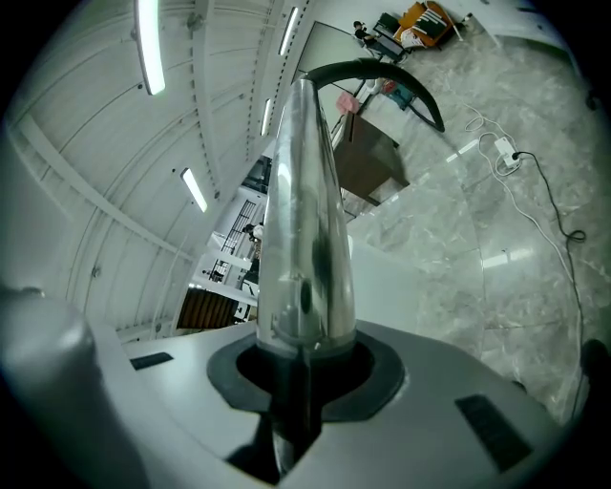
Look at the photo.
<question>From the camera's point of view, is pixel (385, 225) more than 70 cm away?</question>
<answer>yes</answer>
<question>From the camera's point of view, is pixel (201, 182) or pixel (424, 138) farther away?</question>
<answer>pixel (201, 182)</answer>
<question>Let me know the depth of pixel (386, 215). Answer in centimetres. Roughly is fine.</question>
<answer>133 cm</answer>
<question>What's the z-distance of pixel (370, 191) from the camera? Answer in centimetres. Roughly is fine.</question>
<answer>135 cm</answer>
